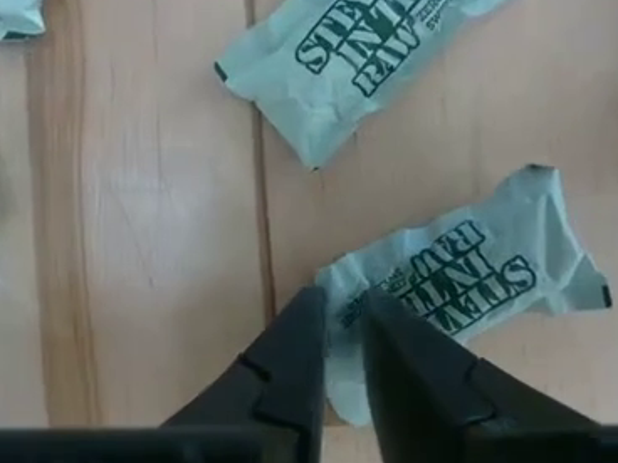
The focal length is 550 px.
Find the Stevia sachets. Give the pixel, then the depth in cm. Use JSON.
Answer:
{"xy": [466, 279], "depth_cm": 9.8}

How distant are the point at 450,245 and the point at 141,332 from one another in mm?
62

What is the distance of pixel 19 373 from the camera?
4.19 inches

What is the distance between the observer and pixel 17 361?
0.348ft

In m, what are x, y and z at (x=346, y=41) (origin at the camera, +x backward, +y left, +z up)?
(-0.100, -0.007, 0.035)

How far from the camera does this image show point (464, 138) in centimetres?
11.0

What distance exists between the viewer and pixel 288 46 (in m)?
0.100

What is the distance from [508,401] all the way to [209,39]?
82 mm

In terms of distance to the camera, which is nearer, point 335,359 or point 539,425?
point 539,425

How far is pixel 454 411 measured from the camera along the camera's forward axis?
66 millimetres

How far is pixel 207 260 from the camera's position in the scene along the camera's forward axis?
10.8 centimetres

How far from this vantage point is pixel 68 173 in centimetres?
10.5

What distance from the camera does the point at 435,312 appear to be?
3.90 inches

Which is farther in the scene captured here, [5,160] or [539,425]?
[5,160]

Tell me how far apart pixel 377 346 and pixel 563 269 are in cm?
3.5

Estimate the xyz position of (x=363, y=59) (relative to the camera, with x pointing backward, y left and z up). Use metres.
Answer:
(-0.100, -0.010, 0.032)

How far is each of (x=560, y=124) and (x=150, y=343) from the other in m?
0.094

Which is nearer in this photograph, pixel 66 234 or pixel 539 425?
pixel 539 425
